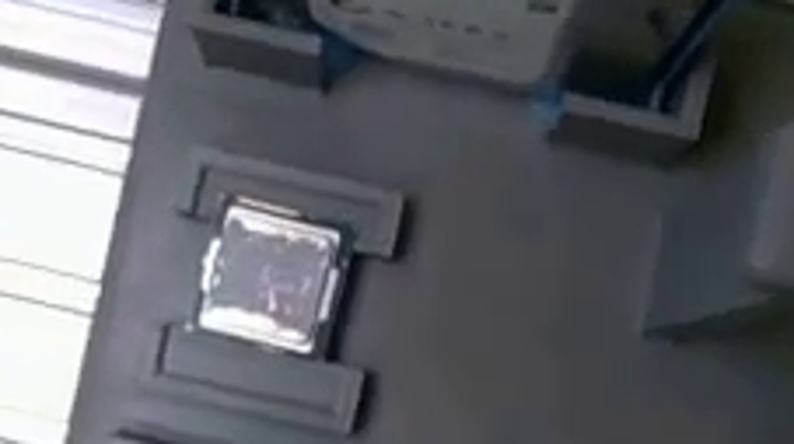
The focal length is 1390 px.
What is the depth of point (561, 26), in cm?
30.5
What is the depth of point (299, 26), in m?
0.347
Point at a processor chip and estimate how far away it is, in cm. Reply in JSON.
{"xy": [274, 267], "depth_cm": 35.6}
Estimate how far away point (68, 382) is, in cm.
37.6
